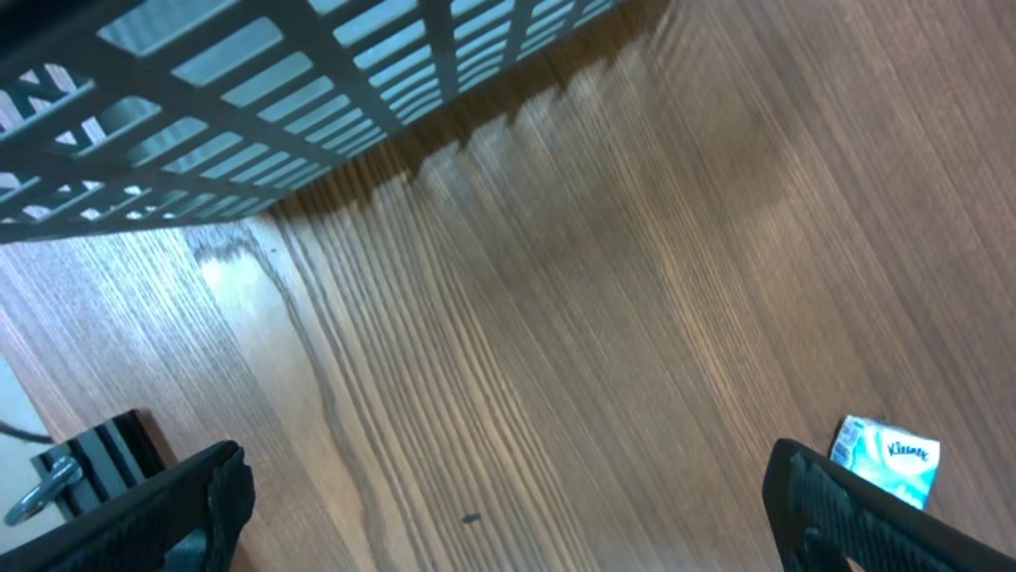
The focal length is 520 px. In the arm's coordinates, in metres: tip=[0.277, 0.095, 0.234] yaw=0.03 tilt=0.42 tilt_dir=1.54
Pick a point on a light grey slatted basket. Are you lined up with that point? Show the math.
Light grey slatted basket: pixel (188, 104)
Going straight down, the gripper lands at: (497, 326)
Error right in the picture: about -0.085 m
Error up in the picture: about 0.082 m
Picture right, in the arm's axes = (cos(yaw), sin(yaw)) = (cos(0.03), sin(0.03)) = (1.000, 0.030)
Picture up, in the arm's axes = (-sin(yaw), cos(yaw)) = (-0.030, 1.000)
Move = error right * picture right + error up * picture up = -0.085 * (1.000, 0.030) + 0.082 * (-0.030, 1.000) = (-0.087, 0.079) m
New position = tip + move = (0.277, 0.095) + (-0.087, 0.079) = (0.190, 0.174) m
Length of the move = sqrt((-0.087)^2 + 0.079^2) = 0.118 m
Lined up (within 0.02 m)? 0.118 >= 0.02, so no
